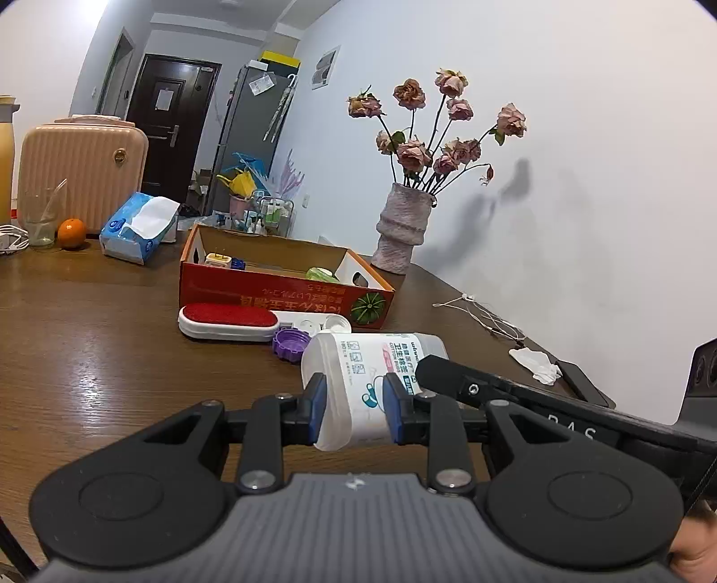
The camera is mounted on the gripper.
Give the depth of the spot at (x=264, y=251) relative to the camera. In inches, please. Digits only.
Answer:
25.7
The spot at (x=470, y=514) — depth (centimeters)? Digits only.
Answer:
4.8
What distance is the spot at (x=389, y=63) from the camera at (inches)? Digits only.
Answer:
54.5
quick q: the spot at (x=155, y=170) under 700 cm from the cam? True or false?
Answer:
true
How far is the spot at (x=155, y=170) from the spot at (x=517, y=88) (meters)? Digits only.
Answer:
4.688
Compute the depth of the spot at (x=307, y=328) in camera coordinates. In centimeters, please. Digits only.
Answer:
44.4
